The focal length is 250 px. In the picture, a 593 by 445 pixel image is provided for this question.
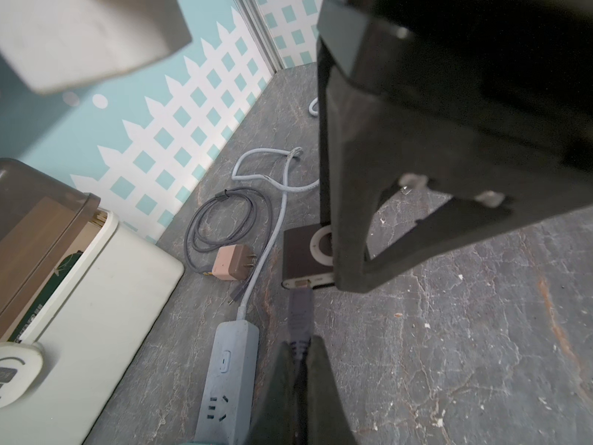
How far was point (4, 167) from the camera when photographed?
235 mm

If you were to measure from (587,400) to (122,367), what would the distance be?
0.460 metres

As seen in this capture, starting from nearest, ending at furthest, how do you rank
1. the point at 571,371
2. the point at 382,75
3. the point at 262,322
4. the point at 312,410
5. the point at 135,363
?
1. the point at 382,75
2. the point at 312,410
3. the point at 571,371
4. the point at 262,322
5. the point at 135,363

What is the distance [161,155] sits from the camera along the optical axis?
50.9 cm

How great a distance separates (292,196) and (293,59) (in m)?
0.474

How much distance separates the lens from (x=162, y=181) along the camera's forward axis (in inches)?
20.37

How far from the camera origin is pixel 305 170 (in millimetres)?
402

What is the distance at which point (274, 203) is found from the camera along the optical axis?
0.397 m

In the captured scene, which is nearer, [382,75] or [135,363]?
[382,75]

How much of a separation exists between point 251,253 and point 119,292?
168 millimetres

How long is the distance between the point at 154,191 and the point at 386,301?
47.9 cm

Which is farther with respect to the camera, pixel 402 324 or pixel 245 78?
pixel 245 78

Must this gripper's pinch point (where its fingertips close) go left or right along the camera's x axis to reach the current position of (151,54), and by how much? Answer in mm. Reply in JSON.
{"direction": "left", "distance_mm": 31}

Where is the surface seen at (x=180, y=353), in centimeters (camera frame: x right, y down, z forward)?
(-14.8, 15.7, 32.5)

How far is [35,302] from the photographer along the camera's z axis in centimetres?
25.5

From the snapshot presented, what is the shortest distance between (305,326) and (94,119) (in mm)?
510

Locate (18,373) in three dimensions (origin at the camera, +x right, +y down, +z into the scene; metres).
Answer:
(-0.259, 0.132, 0.239)

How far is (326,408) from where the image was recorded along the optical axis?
6.5cm

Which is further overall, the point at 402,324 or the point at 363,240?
the point at 402,324

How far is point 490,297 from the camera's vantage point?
0.699 feet

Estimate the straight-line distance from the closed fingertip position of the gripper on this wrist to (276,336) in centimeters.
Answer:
19.8

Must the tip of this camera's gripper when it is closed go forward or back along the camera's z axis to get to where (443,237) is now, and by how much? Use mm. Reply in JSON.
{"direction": "back", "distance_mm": 19}

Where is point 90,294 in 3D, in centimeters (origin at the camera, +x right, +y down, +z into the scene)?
(-23.5, 7.6, 28.9)

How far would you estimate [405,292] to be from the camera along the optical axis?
24.4cm

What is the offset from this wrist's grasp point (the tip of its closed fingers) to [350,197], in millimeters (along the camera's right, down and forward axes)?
(12, -53, -38)

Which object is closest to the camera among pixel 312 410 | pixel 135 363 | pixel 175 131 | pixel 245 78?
pixel 312 410

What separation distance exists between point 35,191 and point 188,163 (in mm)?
323
